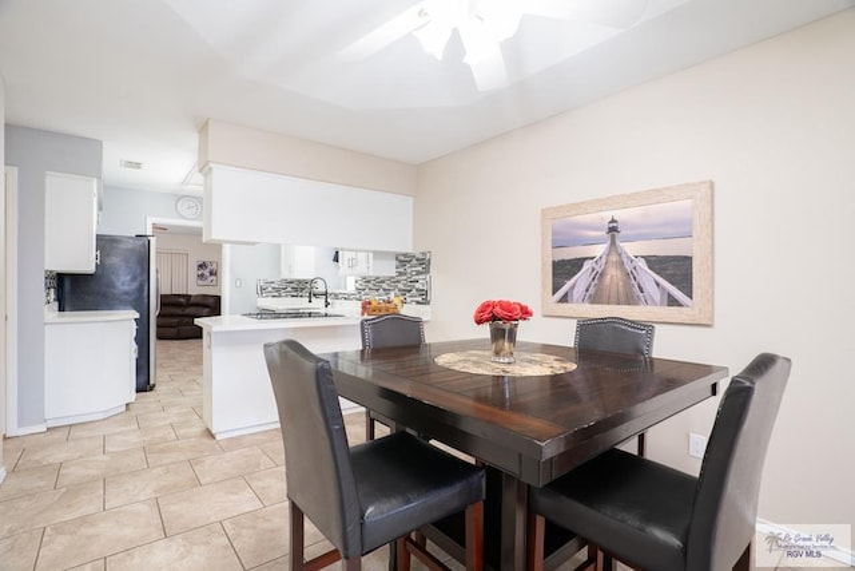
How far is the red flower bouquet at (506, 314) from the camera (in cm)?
174.3
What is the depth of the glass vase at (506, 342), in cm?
179.4
